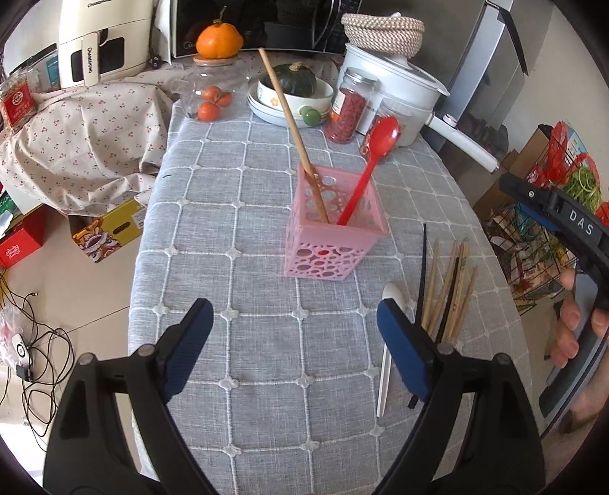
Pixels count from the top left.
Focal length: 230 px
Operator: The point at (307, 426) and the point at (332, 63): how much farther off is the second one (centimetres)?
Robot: 38.0 centimeters
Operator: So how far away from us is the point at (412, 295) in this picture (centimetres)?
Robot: 26.6 centimeters
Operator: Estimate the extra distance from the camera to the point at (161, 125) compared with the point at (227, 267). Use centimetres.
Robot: 15.2 centimeters
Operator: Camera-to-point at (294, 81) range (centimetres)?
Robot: 35.3 centimeters
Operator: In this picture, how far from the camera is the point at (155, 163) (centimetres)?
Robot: 46.8 centimeters
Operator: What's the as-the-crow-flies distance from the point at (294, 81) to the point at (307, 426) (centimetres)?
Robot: 49.5 centimeters
